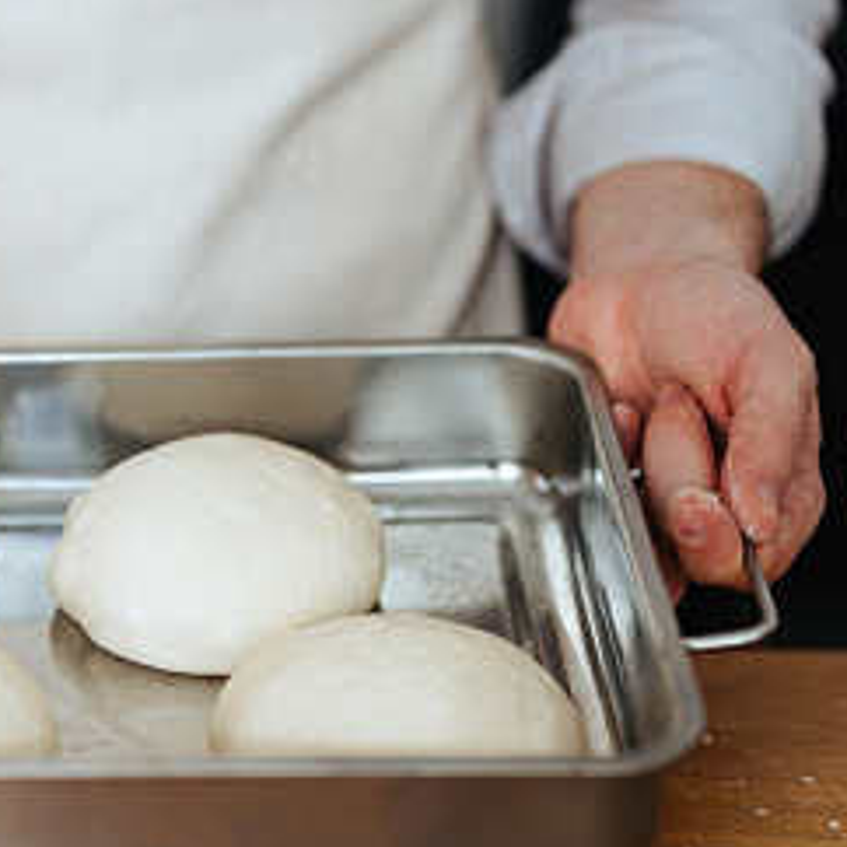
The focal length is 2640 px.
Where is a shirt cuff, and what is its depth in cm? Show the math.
Pixel: (659, 127)
Edges: (491, 145), (820, 110)
Apparent size = sqrt((820 - 491)^2 + (145 - 110)^2) = 331 px
True size ≈ 11.7 cm
Distance from the camera = focal length * true size / apparent size = 2640 * 11.7 / 331 = 93.3 cm
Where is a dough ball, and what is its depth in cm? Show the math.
Pixel: (393, 694)
Edges: (222, 691), (572, 705)
Apparent size = sqrt((572 - 222)^2 + (705 - 691)^2) = 350 px
True size ≈ 9.4 cm
Distance from the camera = focal length * true size / apparent size = 2640 * 9.4 / 350 = 70.9 cm
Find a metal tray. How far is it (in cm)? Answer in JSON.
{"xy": [134, 743], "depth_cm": 75.7}
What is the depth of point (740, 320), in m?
0.797
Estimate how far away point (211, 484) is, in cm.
81.2
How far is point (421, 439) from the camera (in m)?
0.871
